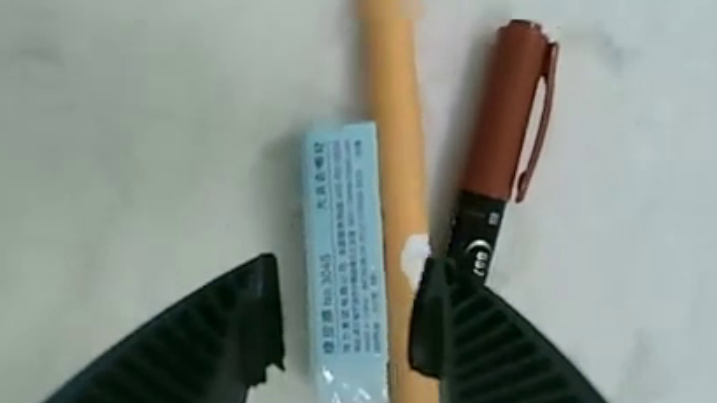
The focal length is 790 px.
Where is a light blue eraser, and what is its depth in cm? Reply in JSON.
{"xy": [340, 155], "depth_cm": 18.1}
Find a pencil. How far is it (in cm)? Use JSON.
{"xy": [388, 6], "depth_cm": 19.1}
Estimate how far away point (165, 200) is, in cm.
18.8
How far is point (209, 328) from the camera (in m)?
0.11
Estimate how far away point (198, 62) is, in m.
0.19
